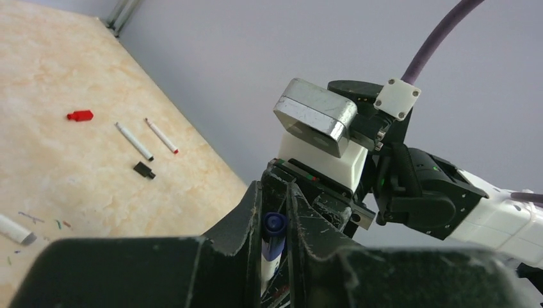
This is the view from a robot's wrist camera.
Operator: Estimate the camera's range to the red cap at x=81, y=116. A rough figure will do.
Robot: 41 cm
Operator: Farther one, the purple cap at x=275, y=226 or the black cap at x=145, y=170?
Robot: The black cap
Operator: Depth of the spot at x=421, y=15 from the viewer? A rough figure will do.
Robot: 53 cm
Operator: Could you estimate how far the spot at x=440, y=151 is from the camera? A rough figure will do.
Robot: 58 cm
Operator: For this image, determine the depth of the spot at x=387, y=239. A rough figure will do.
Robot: 66 cm
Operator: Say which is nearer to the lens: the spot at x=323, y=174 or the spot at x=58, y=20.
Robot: The spot at x=323, y=174
